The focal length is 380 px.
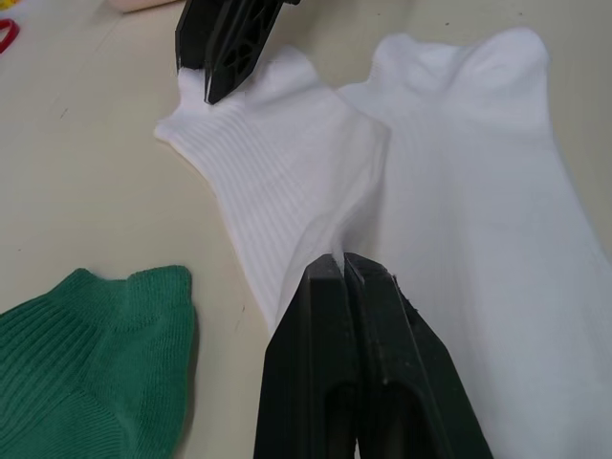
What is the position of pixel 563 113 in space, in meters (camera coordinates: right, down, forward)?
(0.103, -0.045, 0.149)

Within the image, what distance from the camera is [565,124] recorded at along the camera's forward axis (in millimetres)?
145

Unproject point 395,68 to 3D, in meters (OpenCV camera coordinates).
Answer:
(0.046, -0.081, 0.193)

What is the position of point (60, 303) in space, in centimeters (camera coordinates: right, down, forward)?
(-10.6, 3.3, 16.2)

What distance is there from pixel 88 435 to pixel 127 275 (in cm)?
7.0

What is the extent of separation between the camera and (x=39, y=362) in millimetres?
144

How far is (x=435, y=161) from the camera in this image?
0.491ft

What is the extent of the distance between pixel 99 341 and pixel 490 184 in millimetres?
163

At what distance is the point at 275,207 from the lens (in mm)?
167

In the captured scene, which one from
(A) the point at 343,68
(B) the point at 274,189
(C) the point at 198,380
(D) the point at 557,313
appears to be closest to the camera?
(D) the point at 557,313

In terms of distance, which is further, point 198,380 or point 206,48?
point 206,48

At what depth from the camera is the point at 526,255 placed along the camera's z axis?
0.388 feet

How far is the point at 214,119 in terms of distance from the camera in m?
0.217

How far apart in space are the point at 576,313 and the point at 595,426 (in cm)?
2.9

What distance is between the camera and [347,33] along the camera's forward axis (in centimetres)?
23.2

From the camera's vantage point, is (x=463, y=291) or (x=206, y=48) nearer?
(x=463, y=291)

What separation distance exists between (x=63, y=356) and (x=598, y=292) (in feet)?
0.609

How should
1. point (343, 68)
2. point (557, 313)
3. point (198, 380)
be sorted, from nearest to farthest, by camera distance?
point (557, 313), point (198, 380), point (343, 68)

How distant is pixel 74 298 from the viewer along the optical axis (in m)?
0.166

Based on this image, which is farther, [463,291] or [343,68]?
[343,68]

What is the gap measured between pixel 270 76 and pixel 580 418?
207 millimetres

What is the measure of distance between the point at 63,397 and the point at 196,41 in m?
0.192

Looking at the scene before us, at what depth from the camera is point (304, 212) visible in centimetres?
15.9
